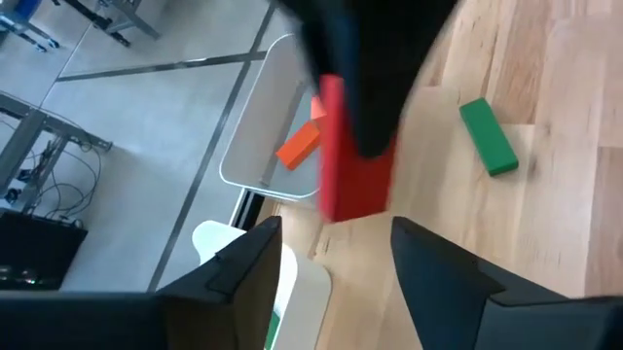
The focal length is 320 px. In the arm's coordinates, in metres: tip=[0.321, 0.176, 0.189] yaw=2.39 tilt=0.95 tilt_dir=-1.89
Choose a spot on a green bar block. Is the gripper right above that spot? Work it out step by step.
Green bar block: at (498, 157)
Going straight down, the gripper lands at: (447, 296)
Error right in the image ≈ 0.065 m
Error up in the image ≈ 0.109 m
Image right, in the arm's axes = (cos(yaw), sin(yaw)) = (cos(2.39), sin(2.39)) = (-0.731, 0.683)
Image up, in the arm's axes = (-sin(yaw), cos(yaw)) = (-0.683, -0.731)
Move = error right * image right + error up * image up = 0.065 * (-0.731, 0.683) + 0.109 * (-0.683, -0.731) = (-0.122, -0.035) m
Target = tip + move = (0.321, 0.176) + (-0.122, -0.035) = (0.199, 0.141) m
Length of the move = sqrt((-0.122)^2 + (-0.035)^2) = 0.127 m
Lined up (within 0.02 m)? 0.127 >= 0.02, so no
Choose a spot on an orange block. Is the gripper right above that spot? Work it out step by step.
Orange block: at (299, 146)
Going straight down, the gripper lands at: (447, 296)
Error right in the image ≈ -0.134 m
Error up in the image ≈ 0.180 m
Image right, in the arm's axes = (cos(yaw), sin(yaw)) = (cos(2.39), sin(2.39)) = (-0.731, 0.683)
Image up, in the arm's axes = (-sin(yaw), cos(yaw)) = (-0.683, -0.731)
Move = error right * image right + error up * image up = -0.134 * (-0.731, 0.683) + 0.180 * (-0.683, -0.731) = (-0.025, -0.223) m
Target = tip + move = (0.321, 0.176) + (-0.025, -0.223) = (0.296, -0.047) m
Length of the move = sqrt((-0.025)^2 + (-0.223)^2) = 0.224 m
Lined up (within 0.02 m)? 0.224 >= 0.02, so no
